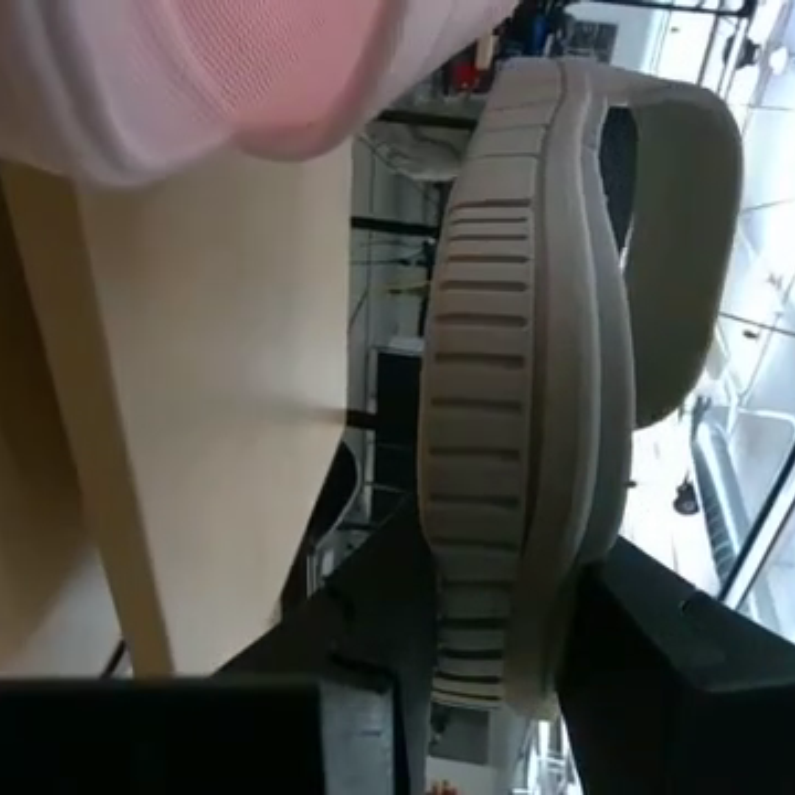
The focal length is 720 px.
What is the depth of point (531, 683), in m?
0.09
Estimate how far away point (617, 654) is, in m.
0.07
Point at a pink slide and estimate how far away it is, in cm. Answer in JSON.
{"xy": [100, 89], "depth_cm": 6.7}
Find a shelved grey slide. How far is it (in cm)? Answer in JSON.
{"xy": [568, 323], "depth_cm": 8.1}
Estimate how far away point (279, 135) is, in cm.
10.2
